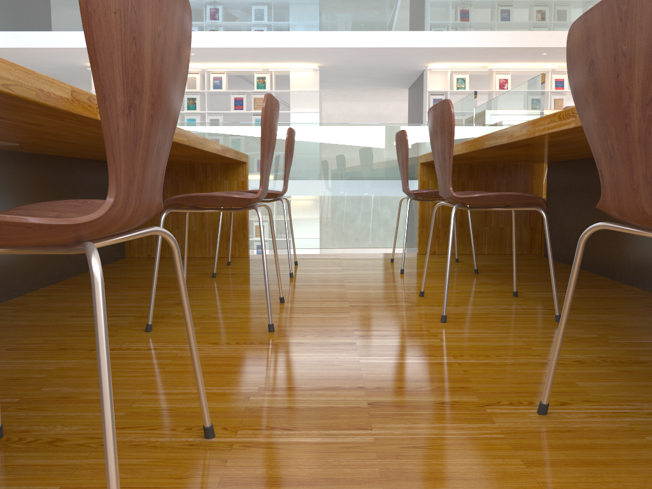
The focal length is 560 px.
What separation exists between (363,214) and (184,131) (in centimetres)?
182

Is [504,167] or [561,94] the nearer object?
[504,167]

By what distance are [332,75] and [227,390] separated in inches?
366

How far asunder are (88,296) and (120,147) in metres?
1.73

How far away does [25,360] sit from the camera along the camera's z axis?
1.38 meters

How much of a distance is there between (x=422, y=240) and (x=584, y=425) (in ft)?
8.23

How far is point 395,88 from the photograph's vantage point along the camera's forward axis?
37.0 ft

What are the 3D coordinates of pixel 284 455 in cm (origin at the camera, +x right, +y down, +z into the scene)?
(-7, 33, 90)

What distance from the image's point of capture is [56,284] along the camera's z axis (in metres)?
2.45

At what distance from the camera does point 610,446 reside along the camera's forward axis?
928 millimetres

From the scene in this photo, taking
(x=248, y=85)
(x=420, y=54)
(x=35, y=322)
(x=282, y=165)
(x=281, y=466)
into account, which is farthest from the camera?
(x=248, y=85)

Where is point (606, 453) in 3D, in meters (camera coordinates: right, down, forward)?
(0.45, 0.33, 0.90)

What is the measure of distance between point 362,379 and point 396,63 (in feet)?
27.5

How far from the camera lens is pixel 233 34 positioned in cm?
785

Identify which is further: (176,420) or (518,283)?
(518,283)

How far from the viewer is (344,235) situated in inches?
138

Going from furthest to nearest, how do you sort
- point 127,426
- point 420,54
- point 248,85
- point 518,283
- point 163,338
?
1. point 248,85
2. point 420,54
3. point 518,283
4. point 163,338
5. point 127,426

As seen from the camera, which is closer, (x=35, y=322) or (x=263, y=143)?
(x=263, y=143)

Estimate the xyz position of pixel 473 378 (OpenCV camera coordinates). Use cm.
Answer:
(33, 30, 125)

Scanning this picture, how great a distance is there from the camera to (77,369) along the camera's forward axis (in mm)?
1314

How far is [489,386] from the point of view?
3.95 feet

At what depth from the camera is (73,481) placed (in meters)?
0.82

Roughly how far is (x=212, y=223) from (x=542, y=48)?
6468 millimetres
